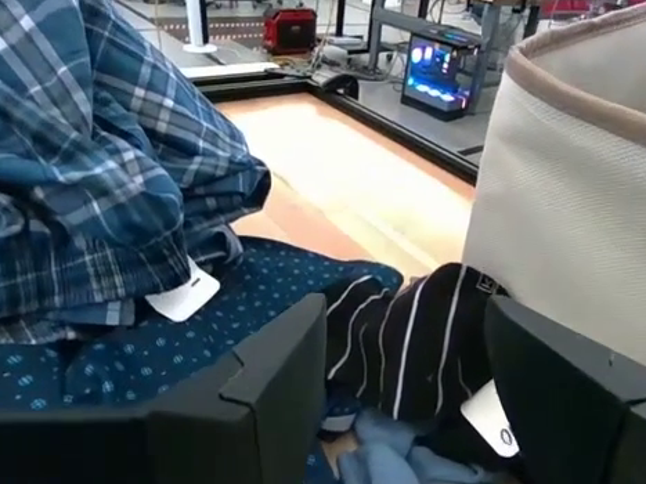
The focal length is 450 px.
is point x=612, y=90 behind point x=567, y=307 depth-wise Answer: yep
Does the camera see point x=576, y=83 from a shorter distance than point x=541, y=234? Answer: nope
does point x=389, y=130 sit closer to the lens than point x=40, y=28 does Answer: nope
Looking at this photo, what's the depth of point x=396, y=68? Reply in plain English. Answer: Point x=396, y=68 sits about 158.9 inches away.
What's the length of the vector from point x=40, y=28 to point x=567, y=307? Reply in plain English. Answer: 11.4 inches or so.
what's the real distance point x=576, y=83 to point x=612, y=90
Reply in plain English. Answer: Somewhere around 2.1 inches.
